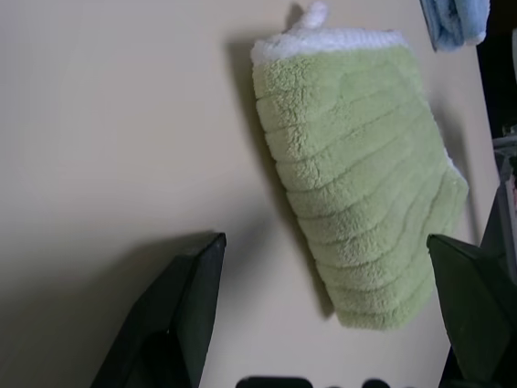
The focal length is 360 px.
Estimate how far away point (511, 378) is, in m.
0.077
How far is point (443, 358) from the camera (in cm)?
34.5
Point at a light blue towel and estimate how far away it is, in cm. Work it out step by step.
Pixel: (455, 9)
Edge pixels: (426, 17), (487, 17)
Span in pixels = 487 − 426 = 61 px
True span ≈ 6.5 cm
Depth = focal length × true span ÷ span in pixels = 360 × 6.5 ÷ 61 = 38.4 cm
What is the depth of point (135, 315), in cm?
8.0
